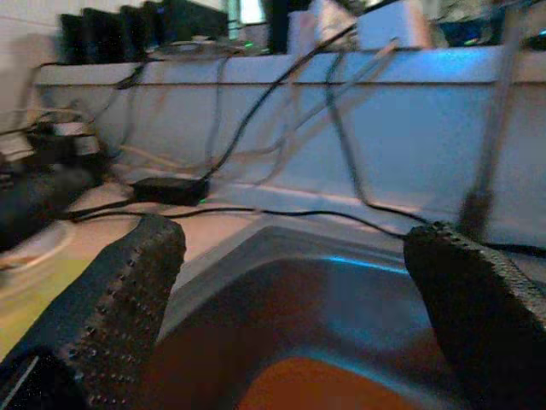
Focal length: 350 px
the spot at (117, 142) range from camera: 69.3 centimetres
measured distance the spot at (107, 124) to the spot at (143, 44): 17.4 centimetres
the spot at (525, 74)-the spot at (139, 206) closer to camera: the spot at (525, 74)
